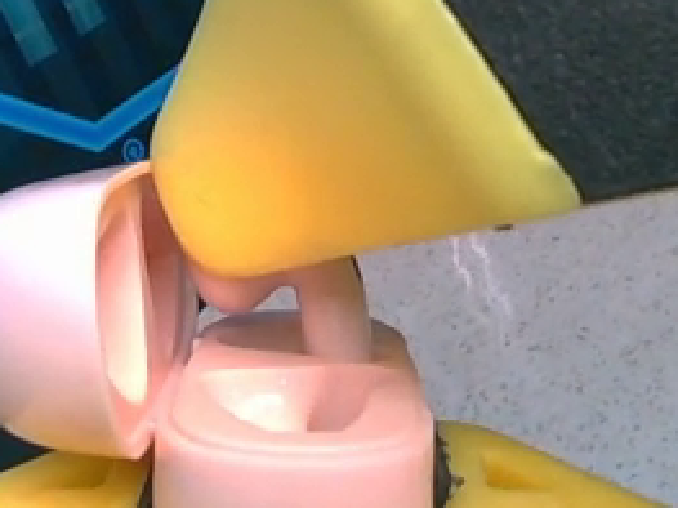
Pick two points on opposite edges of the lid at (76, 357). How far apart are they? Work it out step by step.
True span ≈ 2.0 cm
Edges: (42, 184), (96, 454)
Span in pixels = √((96 - 42)² + (454 - 184)²) = 275 px
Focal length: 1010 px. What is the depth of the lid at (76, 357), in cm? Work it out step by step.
Depth = focal length × true span / span in pixels = 1010 × 2.0 / 275 = 7.3 cm
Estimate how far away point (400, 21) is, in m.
0.063
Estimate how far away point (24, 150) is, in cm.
61.6
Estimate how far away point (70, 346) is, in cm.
6.7
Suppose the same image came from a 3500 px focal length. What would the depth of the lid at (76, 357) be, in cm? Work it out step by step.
Depth = focal length × true span / span in pixels = 3500 × 2.0 / 275 = 25.5 cm
